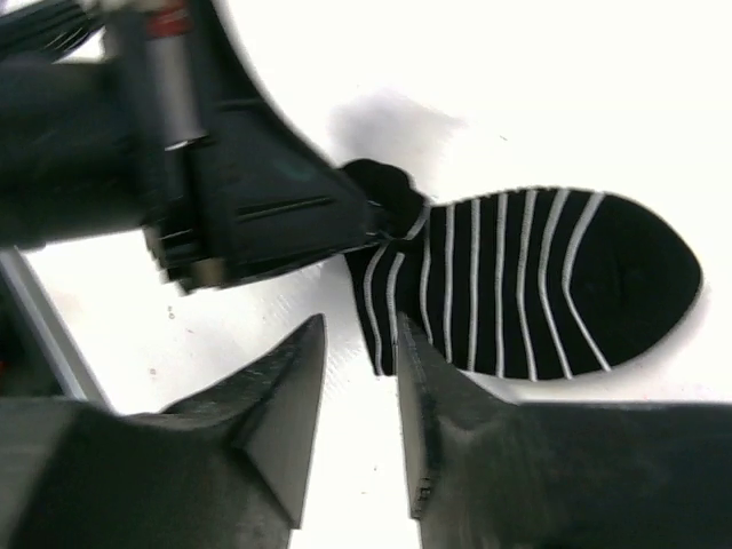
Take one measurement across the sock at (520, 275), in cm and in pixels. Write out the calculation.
Actual size ≈ 14.8 cm
Opposite edges: (350, 269), (700, 282)
Apparent size = √((700 - 350)² + (282 - 269)²) = 350 px
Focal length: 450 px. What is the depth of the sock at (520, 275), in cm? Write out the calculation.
Distance from the camera = focal length × actual size / apparent size = 450 × 14.8 / 350 = 19.0 cm
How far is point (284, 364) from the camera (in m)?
0.101
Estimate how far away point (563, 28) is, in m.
0.195
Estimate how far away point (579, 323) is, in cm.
17.9
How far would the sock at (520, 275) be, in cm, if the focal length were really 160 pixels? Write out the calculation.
Distance from the camera = focal length × actual size / apparent size = 160 × 14.8 / 350 = 6.8 cm
